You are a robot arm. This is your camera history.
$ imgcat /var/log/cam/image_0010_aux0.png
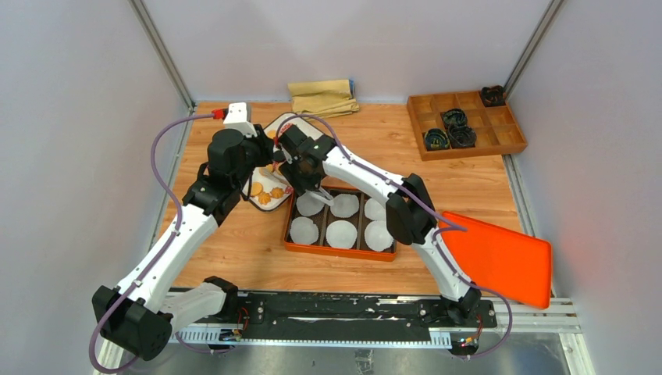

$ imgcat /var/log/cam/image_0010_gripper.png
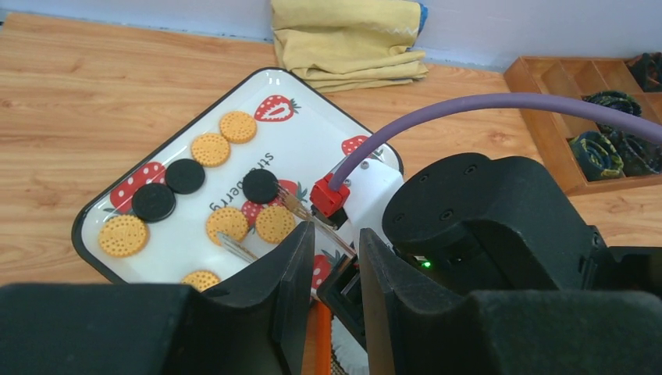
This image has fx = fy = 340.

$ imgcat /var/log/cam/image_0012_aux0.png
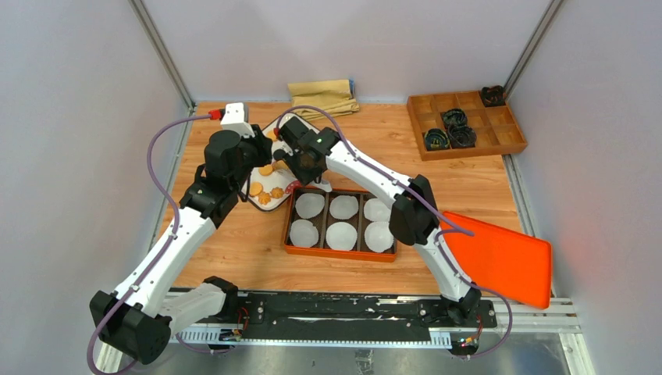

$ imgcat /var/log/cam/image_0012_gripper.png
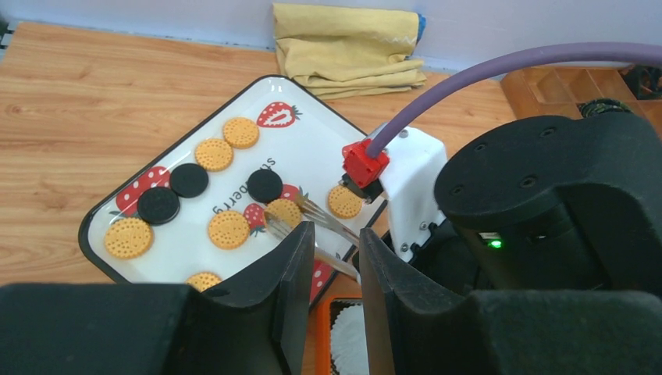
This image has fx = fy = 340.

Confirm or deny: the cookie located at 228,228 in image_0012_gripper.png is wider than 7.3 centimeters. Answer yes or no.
no
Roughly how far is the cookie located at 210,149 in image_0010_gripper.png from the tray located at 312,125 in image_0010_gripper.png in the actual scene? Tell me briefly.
Around 14.7 centimeters, point to point.
